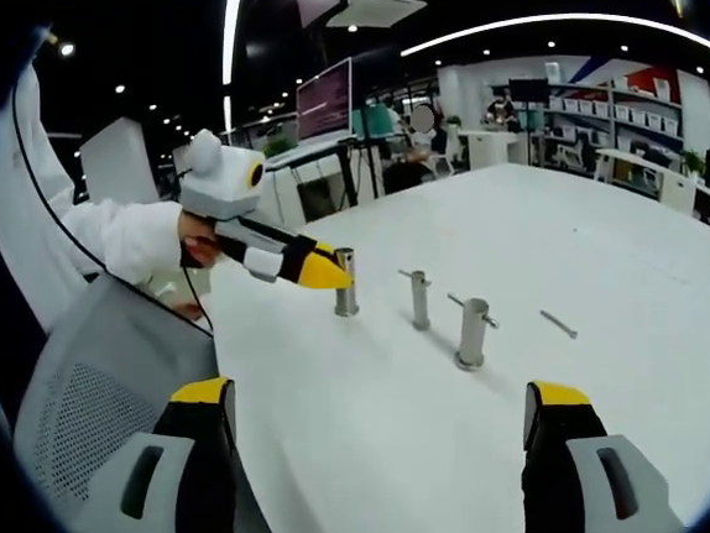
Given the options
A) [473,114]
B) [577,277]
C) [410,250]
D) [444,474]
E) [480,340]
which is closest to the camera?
[444,474]

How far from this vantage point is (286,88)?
4398 mm

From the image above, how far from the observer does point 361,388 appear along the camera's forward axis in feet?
0.685

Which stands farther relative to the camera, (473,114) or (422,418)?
(473,114)

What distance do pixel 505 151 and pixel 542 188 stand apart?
308.0 cm

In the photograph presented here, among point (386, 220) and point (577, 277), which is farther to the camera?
point (386, 220)

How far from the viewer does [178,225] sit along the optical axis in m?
0.211

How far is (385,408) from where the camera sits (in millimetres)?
187

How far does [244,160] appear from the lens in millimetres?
205

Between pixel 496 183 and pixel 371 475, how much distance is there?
0.786 metres

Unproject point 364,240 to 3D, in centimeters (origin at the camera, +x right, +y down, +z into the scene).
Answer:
(1.7, -4.7, 47.4)

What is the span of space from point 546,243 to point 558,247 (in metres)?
0.024

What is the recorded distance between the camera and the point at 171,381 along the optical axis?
0.201m

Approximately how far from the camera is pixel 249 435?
0.179 m

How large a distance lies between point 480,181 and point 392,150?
6.618 feet

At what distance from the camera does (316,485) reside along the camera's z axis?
136 mm

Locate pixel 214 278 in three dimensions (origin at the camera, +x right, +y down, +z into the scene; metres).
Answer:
(-0.275, 0.023, 0.465)

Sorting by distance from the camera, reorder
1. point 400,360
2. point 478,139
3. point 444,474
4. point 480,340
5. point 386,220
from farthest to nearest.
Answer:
point 478,139, point 386,220, point 400,360, point 480,340, point 444,474

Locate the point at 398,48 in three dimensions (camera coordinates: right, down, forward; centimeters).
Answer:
(29.0, -155.6, 138.7)

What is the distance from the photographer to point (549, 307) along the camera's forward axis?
233 millimetres

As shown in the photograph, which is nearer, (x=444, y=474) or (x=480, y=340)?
(x=444, y=474)

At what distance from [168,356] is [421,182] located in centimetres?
247.0

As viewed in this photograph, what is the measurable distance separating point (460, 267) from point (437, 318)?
107mm
